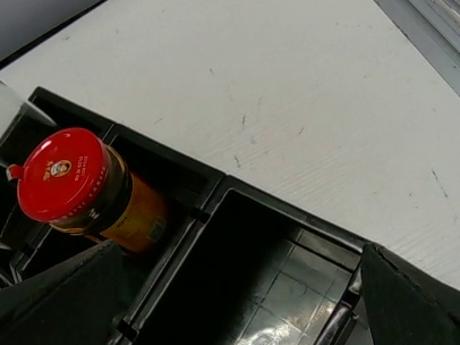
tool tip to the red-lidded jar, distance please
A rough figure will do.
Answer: 6in
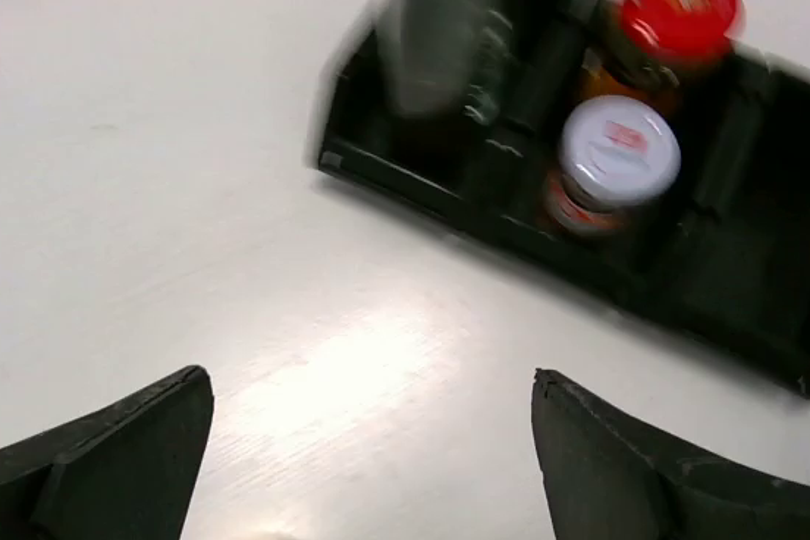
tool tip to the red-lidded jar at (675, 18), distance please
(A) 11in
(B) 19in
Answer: (A) 11in
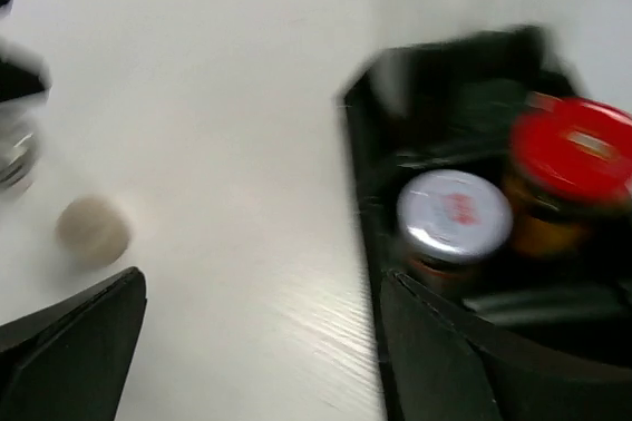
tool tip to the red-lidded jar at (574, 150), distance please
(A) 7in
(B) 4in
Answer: (A) 7in
